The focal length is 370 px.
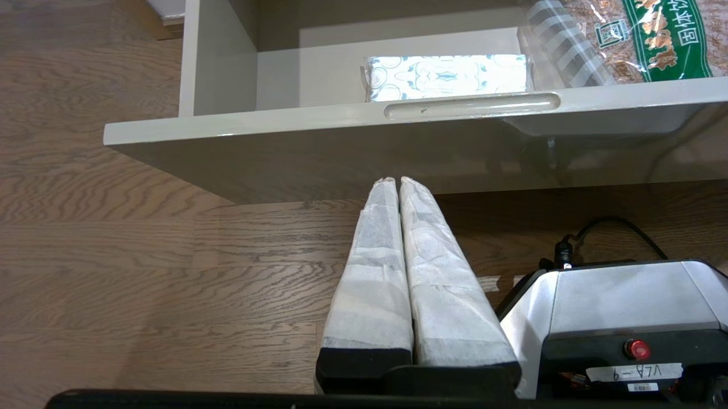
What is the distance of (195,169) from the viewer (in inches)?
13.88

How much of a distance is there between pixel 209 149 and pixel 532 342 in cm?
52.2

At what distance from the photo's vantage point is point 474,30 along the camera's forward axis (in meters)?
0.507

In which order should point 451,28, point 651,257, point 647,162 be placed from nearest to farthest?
point 647,162
point 451,28
point 651,257

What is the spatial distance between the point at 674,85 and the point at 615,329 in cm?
42.7

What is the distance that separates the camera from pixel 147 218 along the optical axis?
0.924 metres

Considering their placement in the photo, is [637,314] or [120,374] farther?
[120,374]

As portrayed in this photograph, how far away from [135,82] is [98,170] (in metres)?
0.262

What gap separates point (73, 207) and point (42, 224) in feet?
0.310

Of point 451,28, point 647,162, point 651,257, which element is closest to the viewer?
point 647,162

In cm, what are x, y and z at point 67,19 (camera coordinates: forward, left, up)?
(109.4, 89.8, 56.8)

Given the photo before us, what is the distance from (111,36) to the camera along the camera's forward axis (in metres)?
1.059

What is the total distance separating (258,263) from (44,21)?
102.3 centimetres

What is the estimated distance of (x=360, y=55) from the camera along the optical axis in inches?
20.38

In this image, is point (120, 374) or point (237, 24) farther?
point (120, 374)

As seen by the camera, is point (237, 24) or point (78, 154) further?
point (78, 154)

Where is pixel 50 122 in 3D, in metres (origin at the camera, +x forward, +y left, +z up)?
(1.021, 0.886, 0.244)

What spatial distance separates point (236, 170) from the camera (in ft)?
1.186

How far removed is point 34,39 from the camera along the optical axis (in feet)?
3.579

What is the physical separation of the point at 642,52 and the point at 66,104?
4.322ft

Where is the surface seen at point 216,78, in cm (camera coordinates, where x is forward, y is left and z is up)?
(39.5, 16.2, 14.1)

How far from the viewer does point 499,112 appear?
26.5 centimetres

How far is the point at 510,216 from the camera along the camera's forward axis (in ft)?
2.749
